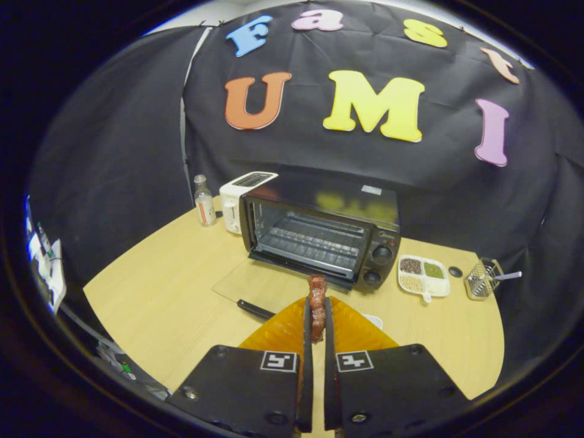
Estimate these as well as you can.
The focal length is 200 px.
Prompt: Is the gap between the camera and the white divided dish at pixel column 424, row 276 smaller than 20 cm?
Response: no

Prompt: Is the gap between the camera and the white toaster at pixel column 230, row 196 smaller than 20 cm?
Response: no

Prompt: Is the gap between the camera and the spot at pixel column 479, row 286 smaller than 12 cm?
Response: no

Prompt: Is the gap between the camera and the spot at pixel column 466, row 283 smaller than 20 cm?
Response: no

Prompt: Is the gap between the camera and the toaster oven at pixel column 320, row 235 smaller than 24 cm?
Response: no

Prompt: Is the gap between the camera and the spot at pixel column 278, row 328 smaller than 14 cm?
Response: yes

